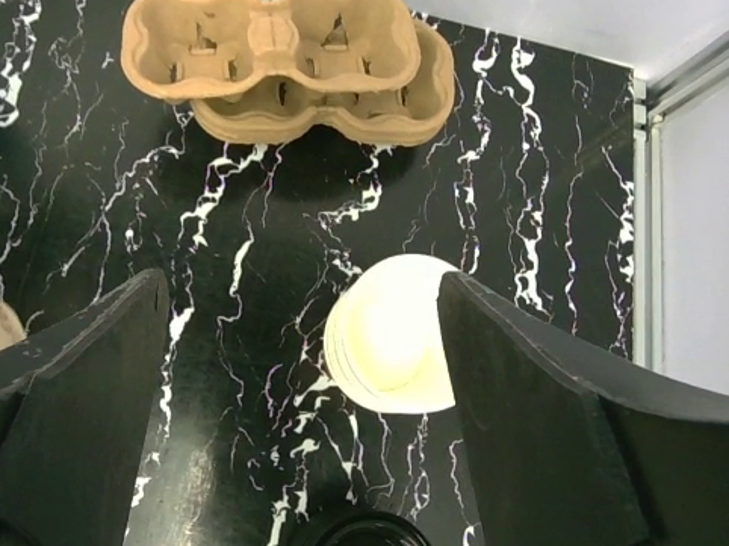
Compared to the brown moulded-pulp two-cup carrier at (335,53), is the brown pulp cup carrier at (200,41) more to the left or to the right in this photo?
Left

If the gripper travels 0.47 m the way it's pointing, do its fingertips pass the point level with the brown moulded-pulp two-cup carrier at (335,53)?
Yes

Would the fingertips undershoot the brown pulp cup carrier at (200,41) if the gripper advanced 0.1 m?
Yes

